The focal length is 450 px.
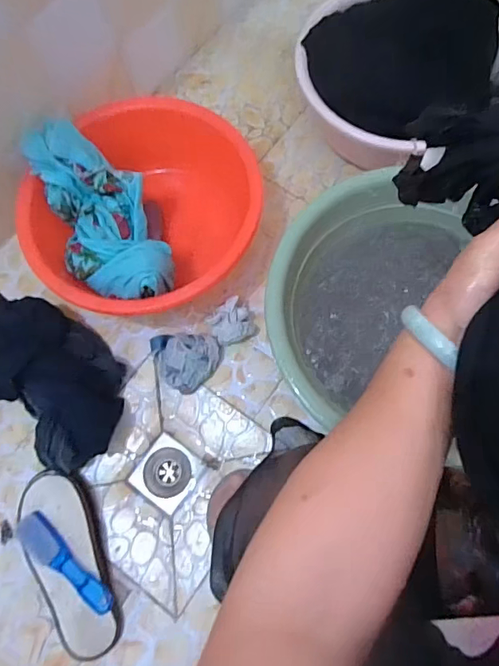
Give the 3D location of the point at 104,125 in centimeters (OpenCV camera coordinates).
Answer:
(-24.7, -35.8, 77.5)

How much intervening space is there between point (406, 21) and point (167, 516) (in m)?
0.901

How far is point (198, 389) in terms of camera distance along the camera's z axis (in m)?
0.780

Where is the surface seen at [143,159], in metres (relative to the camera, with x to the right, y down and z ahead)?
(-0.187, -0.312, 0.806)

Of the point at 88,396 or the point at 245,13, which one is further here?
the point at 245,13

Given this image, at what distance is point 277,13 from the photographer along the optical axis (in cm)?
96.3

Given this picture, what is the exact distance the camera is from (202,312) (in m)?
0.817

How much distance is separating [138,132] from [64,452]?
53.8 cm

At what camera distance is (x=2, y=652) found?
2.200 feet

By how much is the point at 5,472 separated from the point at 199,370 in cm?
33.3

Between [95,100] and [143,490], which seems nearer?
[143,490]

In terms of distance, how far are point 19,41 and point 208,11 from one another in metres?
0.420

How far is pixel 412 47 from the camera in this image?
72.8 centimetres

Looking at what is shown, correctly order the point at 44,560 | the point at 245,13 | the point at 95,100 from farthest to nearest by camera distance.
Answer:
the point at 245,13
the point at 95,100
the point at 44,560

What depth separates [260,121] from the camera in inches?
35.65

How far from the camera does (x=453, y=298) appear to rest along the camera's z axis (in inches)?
11.66

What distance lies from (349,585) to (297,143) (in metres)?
0.824

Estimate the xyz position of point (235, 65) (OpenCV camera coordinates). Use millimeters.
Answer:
(-29, -576, 942)

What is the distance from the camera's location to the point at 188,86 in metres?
0.936

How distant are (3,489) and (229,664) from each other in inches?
25.24

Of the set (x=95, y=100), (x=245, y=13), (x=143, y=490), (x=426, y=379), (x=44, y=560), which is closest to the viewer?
(x=426, y=379)

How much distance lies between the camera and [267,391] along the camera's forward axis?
30.59 inches

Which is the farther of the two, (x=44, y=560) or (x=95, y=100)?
(x=95, y=100)
